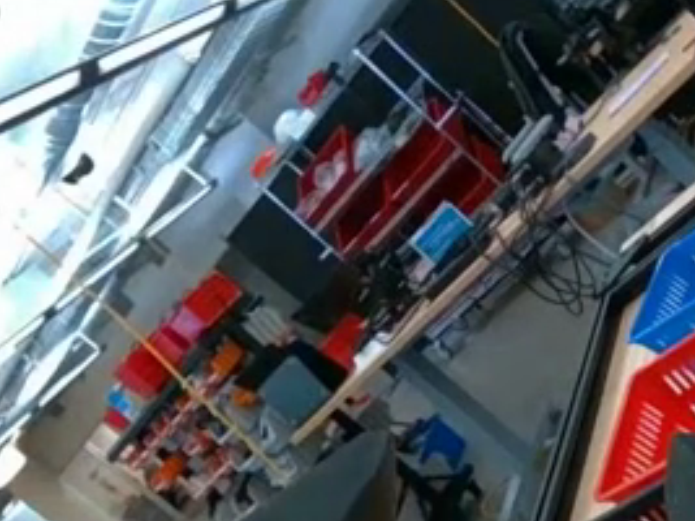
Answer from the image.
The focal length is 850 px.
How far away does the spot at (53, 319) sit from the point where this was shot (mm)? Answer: Looks like 4617 mm.
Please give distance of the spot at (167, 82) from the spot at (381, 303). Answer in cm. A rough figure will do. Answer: Approximately 239 cm.
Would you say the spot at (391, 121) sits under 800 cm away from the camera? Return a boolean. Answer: true
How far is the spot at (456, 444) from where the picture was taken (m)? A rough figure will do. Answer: I'd estimate 3.48 m.
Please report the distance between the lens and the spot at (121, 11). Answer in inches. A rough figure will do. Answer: About 168 in from the camera.
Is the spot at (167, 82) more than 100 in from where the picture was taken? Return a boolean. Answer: true
